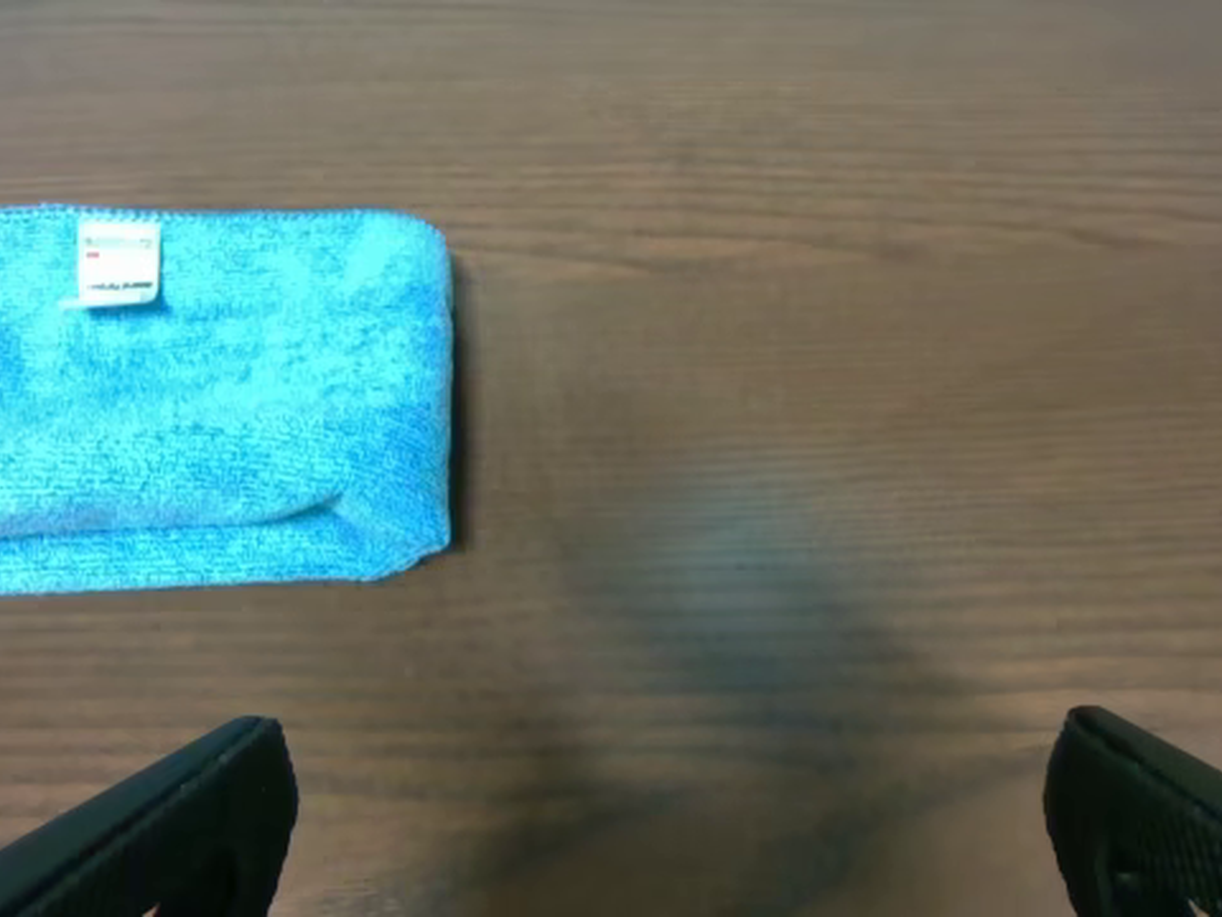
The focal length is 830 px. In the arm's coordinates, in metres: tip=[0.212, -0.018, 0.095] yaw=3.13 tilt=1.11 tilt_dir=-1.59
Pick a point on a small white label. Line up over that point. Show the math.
Small white label: at (120, 245)
Spot straight below the gripper: (635, 910)
Gap right in the image ~ -0.160 m
Gap up in the image ~ 0.168 m
Image right, in the arm's axes = (cos(yaw), sin(yaw)) = (cos(3.13), sin(3.13)) = (-1.000, 0.012)
Image up, in the arm's axes = (-sin(yaw), cos(yaw)) = (-0.012, -1.000)
Move = gap right * image right + gap up * image up = -0.160 * (-1.000, 0.012) + 0.168 * (-0.012, -1.000) = (0.158, -0.170) m
Target = tip + move = (0.212, -0.018) + (0.158, -0.170) = (0.370, -0.188) m
Length of the move = sqrt(0.158**2 + (-0.170)**2) = 0.232 m
Lined up to begin with (within 0.02 m)? 0.232 >= 0.02, so no
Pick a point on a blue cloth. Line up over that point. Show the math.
Blue cloth: at (187, 441)
Spot straight below the gripper: (635, 910)
Gap right in the image ~ -0.118 m
Gap up in the image ~ 0.100 m
Image right, in the arm's axes = (cos(yaw), sin(yaw)) = (cos(3.13), sin(3.13)) = (-1.000, 0.012)
Image up, in the arm's axes = (-sin(yaw), cos(yaw)) = (-0.012, -1.000)
Move = gap right * image right + gap up * image up = -0.118 * (-1.000, 0.012) + 0.100 * (-0.012, -1.000) = (0.117, -0.101) m
Target = tip + move = (0.212, -0.018) + (0.117, -0.101) = (0.329, -0.119) m
Length of the move = sqrt(0.117**2 + (-0.101)**2) = 0.155 m
Lined up to begin with (within 0.02 m)? 0.155 >= 0.02, so no
